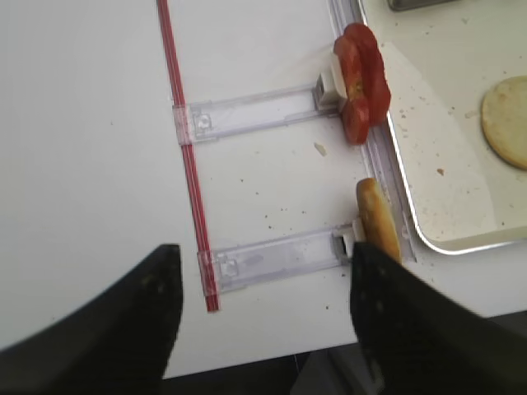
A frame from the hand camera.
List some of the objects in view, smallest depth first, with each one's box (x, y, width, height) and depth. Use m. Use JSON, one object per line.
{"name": "red tomato slice", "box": [344, 23, 47, 103], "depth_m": 0.316}
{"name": "red tomato slice", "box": [342, 95, 28, 50], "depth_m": 0.328}
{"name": "red tomato slice", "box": [333, 36, 30, 64], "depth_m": 0.328}
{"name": "round flat bread", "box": [482, 76, 45, 94], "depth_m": 0.365}
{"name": "white tray", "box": [361, 0, 166, 253], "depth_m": 0.384}

